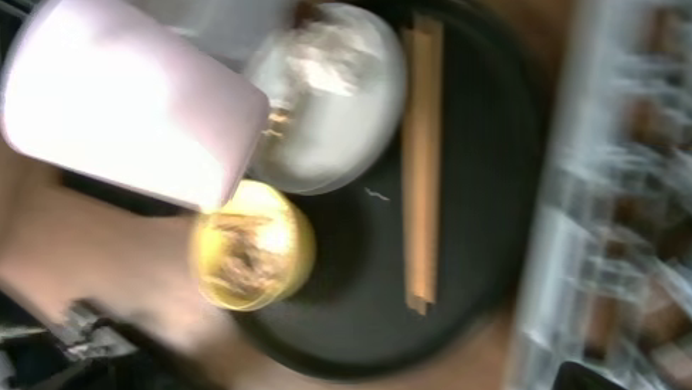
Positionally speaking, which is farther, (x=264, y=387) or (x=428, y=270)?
(x=264, y=387)

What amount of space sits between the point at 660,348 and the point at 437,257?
155mm

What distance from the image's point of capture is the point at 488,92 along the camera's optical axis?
1.232 ft

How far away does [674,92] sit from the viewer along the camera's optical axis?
0.297 m

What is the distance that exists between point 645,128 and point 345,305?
0.263 metres

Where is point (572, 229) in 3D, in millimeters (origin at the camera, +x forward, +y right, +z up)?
(246, 120, -18)

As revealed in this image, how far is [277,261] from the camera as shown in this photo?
0.447 metres

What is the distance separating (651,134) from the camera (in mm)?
303

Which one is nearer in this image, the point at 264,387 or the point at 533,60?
the point at 533,60

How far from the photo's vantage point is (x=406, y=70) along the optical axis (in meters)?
0.417

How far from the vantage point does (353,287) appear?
16.03 inches

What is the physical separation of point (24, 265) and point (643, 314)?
865 millimetres

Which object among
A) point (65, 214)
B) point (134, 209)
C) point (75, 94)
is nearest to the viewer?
point (75, 94)

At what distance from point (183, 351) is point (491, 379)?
343 mm

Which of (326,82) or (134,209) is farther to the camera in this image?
(134,209)

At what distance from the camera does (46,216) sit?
0.742m

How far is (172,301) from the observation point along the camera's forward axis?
0.536 m

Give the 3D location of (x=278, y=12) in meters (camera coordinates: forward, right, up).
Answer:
(0.518, -0.075, 0.203)

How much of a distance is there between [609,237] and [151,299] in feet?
1.627

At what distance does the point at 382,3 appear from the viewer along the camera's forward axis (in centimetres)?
43.6

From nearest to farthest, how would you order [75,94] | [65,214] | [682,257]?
[75,94]
[682,257]
[65,214]

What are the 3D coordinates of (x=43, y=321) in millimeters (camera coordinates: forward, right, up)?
(685, -470, -196)
